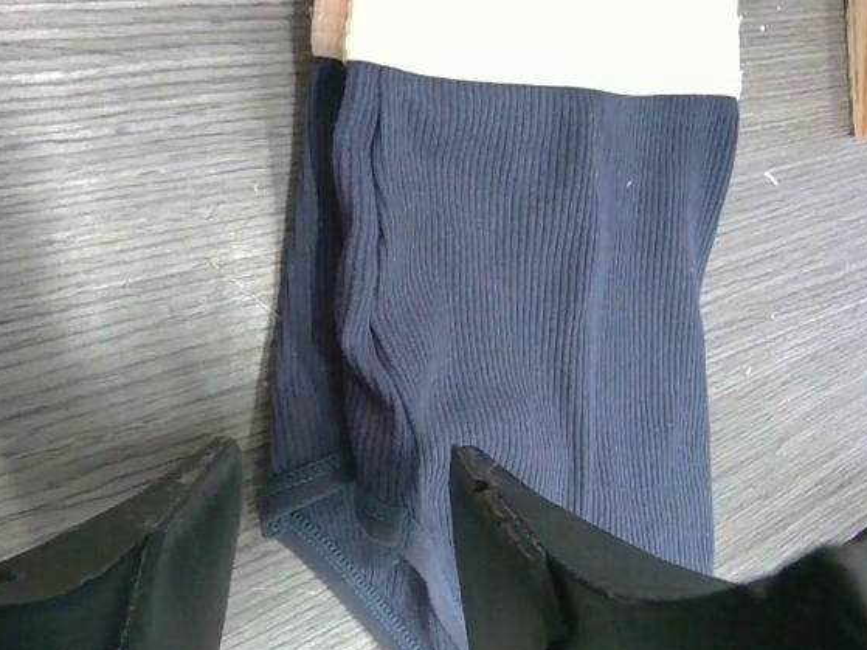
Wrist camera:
- Exercise: find the lateral displacement from the fingertips to the wide cream waistband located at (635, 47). In cm, please. Roughly is fine. Format: JSON Positive means right.
- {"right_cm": 8}
- Sideways adjustment for the navy fabric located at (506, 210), in cm? Roughly is fine. Format: JSON Count right as positive.
- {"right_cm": 4}
- How far forward is the navy fabric, measured from the fingertips along where the gripper points, in cm? Roughly is fine. Format: JSON
- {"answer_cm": 5}
